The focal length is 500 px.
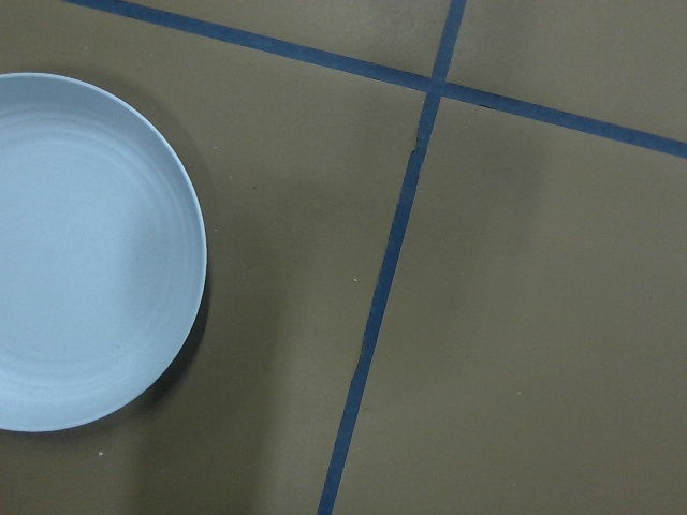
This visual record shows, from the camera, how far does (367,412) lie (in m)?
0.34

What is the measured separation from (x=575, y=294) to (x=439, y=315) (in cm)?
9.4

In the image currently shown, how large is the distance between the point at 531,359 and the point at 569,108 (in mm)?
172

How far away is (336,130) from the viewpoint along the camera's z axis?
1.097 ft

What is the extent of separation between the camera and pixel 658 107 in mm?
333

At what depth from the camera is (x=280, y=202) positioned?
13.24 inches

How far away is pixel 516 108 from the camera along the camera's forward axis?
1.094 feet

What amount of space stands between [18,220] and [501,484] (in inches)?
14.70

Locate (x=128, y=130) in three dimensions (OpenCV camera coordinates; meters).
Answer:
(-0.139, -0.081, 0.319)

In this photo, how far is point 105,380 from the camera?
32.8 centimetres

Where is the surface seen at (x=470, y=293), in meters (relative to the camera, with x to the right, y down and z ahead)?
(0.086, 0.026, 0.338)

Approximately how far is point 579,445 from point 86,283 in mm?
353

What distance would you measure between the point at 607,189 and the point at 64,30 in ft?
1.25

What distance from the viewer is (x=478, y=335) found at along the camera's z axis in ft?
1.11

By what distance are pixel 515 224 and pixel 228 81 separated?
217 millimetres

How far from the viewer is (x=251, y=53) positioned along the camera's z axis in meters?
0.33

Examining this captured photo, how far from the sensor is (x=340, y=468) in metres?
0.34

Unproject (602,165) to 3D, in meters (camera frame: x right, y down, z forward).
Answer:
(0.174, -0.061, 0.334)
